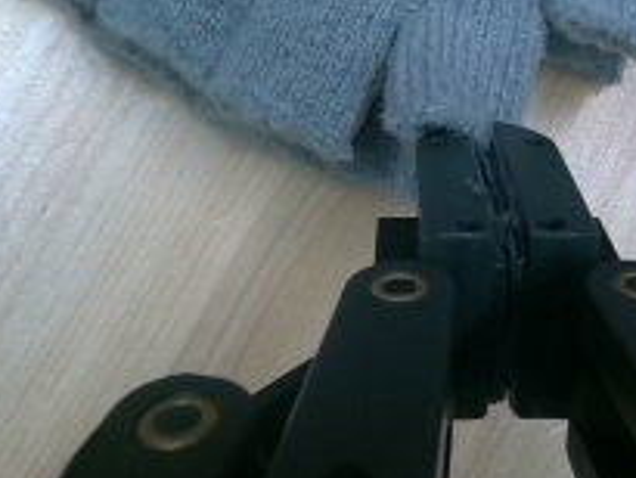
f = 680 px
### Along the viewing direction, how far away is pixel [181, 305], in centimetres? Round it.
13 centimetres.

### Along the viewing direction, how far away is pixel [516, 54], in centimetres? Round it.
10 centimetres.

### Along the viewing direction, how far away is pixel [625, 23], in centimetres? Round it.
11 centimetres.

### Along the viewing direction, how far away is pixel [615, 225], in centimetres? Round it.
13 centimetres.

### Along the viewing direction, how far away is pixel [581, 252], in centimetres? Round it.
8 centimetres.

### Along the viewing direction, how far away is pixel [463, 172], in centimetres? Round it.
9 centimetres.

